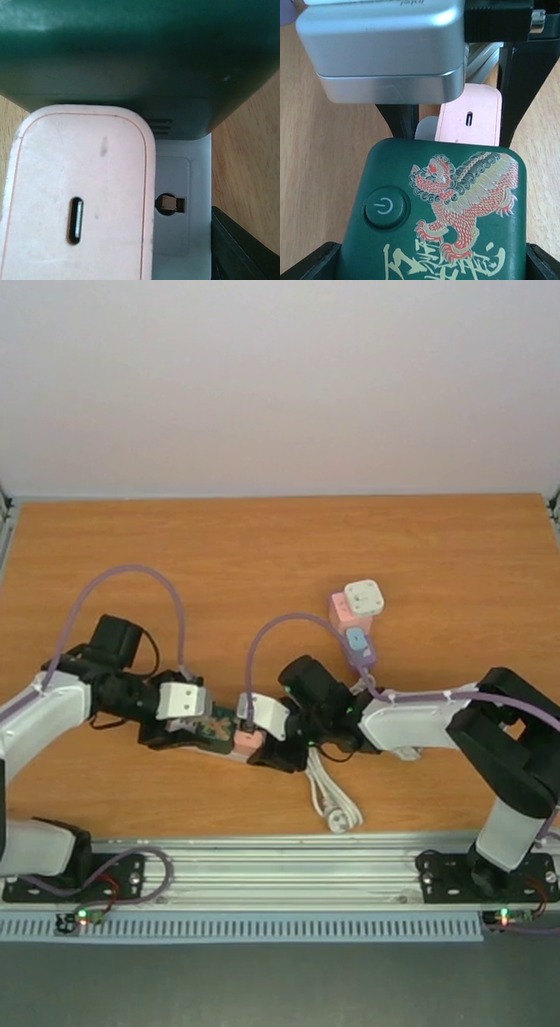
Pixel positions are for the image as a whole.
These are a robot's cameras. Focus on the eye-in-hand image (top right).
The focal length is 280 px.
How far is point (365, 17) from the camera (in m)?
0.063
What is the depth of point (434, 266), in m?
0.079
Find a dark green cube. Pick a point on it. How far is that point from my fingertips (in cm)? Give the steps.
Where the fingertips would meet: at (431, 259), depth: about 9.5 cm
Dark green cube: at (439, 233), depth: about 8.3 cm
Forward = object depth - fingertip depth = 8.3 - 9.5 = -1.2 cm
Right of the fingertips: about 0.2 cm
Down from the fingertips: about -1.2 cm
Distance = sqrt(forward^2 + right^2 + down^2) = sqrt((-1.2)^2 + 0.2^2 + (-1.2)^2) = 1.7 cm
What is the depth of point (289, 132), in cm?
22.0
